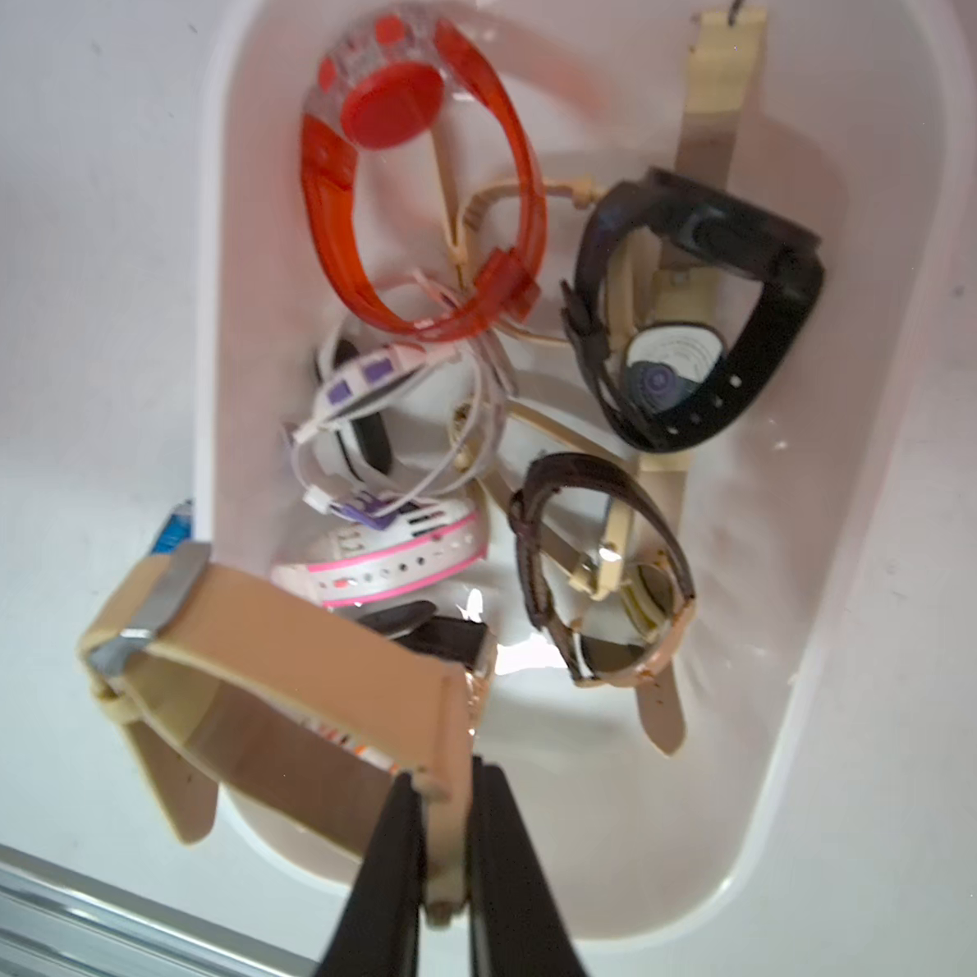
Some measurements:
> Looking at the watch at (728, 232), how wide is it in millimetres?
It's about 63 mm across.
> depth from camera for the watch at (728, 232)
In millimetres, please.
It's roughly 131 mm from the lens.
